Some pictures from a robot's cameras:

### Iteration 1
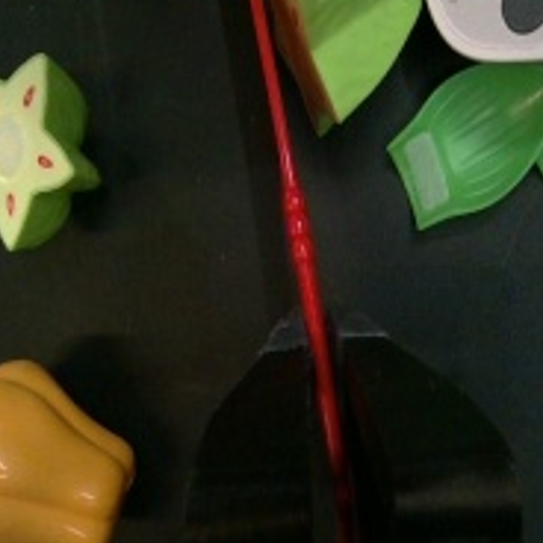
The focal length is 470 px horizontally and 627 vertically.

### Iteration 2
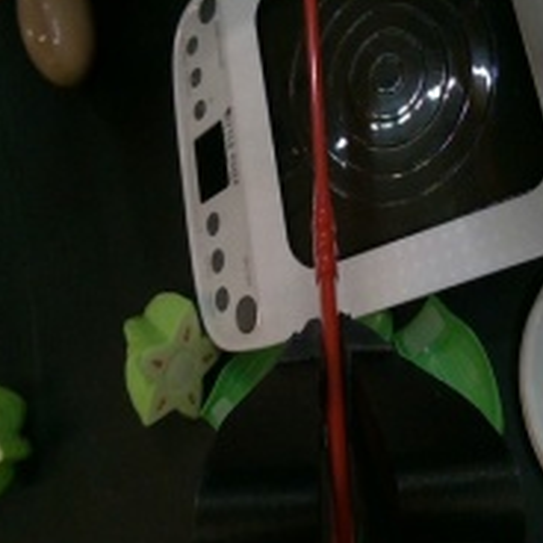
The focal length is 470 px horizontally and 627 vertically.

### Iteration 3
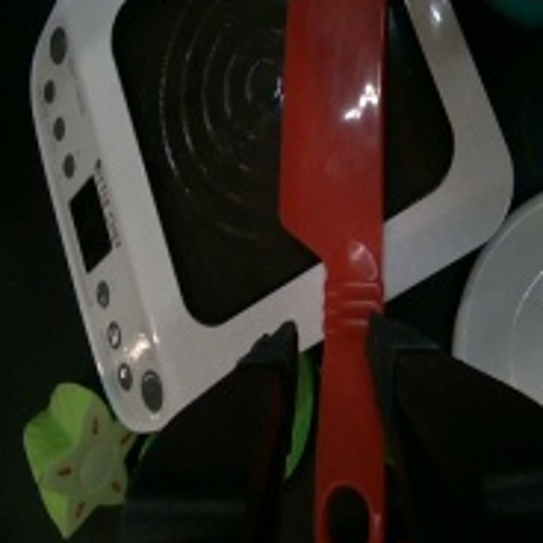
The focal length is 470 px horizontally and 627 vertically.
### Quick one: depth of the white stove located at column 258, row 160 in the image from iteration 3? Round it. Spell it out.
Seventeen centimetres.

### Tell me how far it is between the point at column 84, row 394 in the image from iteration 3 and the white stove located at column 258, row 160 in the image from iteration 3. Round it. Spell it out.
Ten centimetres.

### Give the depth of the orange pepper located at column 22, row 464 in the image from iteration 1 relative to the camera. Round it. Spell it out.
Fourteen centimetres.

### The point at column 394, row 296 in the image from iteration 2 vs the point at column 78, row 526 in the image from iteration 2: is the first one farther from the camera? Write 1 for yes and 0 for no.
0

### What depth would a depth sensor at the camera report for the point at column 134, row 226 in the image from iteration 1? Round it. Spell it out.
Seventeen centimetres.

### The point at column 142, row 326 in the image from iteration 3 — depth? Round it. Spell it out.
Eighteen centimetres.

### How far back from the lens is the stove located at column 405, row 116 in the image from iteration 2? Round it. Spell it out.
Nineteen centimetres.

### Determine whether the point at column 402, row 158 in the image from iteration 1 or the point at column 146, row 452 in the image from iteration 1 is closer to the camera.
The point at column 402, row 158 in the image from iteration 1.

